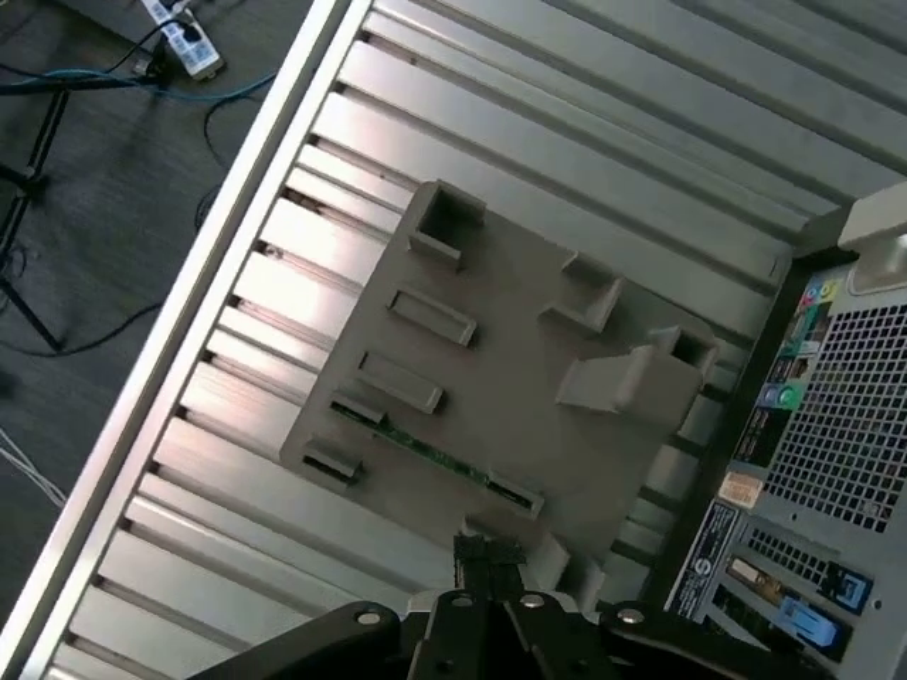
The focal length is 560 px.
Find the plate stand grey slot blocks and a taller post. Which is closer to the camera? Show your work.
Plate stand grey slot blocks: pixel (432, 319), depth ≈ 35.3 cm
Taller post: pixel (624, 374), depth ≈ 23.4 cm
Comparison: 23.4 < 35.3
Closer: taller post
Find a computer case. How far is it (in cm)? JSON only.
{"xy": [836, 427], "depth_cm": 27.9}
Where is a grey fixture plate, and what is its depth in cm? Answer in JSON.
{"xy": [525, 369], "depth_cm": 36.3}
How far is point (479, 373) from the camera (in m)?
0.361
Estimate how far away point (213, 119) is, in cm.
121.2
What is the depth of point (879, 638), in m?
0.210
